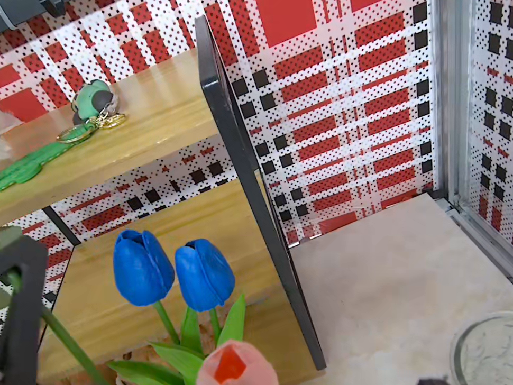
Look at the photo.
How wide is the blue bloom located at 205,274, so I know how far to open the claw?
a) 3.2 centimetres
b) 5.8 centimetres
a
Estimate the distance from the camera to the blue bloom located at 205,274.
a) 21.8 centimetres
b) 36.0 centimetres
a
